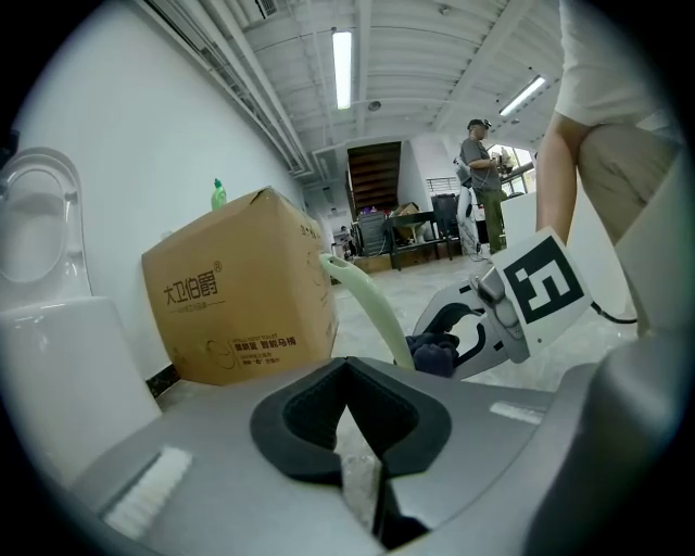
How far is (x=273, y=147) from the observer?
227.5 cm

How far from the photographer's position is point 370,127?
99.71 inches

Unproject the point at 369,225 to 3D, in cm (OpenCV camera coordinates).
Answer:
(43.5, -100.0, 300.7)

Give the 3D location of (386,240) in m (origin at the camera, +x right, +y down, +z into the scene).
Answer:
(0.738, -0.707, 2.995)

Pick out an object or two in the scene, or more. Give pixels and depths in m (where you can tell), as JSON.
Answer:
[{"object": "standing person", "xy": [478, 179]}, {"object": "green bottle", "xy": [218, 193], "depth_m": 0.544}]

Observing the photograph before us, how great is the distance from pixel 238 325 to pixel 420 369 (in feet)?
1.723

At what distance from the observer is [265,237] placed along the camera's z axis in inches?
16.61

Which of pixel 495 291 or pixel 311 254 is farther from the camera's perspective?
pixel 311 254

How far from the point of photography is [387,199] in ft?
14.362

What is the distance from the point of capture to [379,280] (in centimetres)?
214.9

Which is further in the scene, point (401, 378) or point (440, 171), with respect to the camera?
point (440, 171)

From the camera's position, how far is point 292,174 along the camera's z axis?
3.208 meters

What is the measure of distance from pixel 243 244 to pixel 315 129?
3278 mm

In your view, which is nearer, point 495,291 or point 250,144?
point 495,291

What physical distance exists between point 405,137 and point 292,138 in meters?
2.258

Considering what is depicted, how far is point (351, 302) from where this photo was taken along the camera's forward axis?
143.5 centimetres

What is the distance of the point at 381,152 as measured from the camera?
3.199 m

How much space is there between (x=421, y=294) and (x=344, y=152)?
337.7cm
